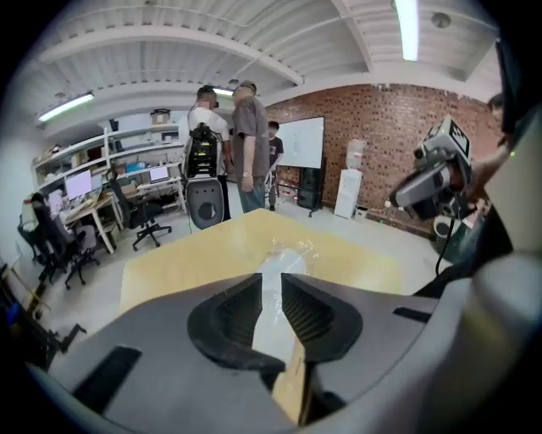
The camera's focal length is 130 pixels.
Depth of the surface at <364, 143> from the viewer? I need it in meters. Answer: About 1.76 m.
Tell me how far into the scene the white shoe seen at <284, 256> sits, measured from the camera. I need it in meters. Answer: About 0.32 m.
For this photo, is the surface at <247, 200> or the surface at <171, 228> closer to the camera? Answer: The surface at <247, 200>.
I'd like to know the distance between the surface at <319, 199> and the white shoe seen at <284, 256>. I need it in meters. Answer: About 2.46 m.
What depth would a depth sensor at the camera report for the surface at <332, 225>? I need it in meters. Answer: About 2.01 m.
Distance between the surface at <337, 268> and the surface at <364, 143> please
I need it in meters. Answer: About 2.44 m.
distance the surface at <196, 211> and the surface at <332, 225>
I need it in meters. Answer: About 1.95 m.
